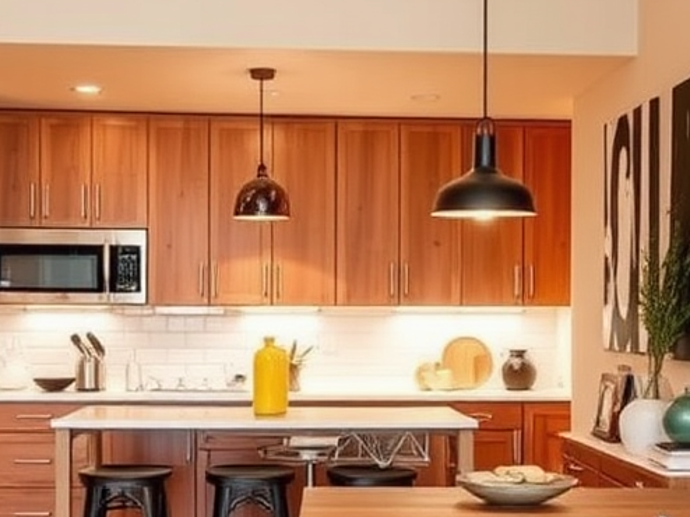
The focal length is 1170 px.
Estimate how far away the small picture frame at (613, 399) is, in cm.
478.5
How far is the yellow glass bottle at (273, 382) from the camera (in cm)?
488.3
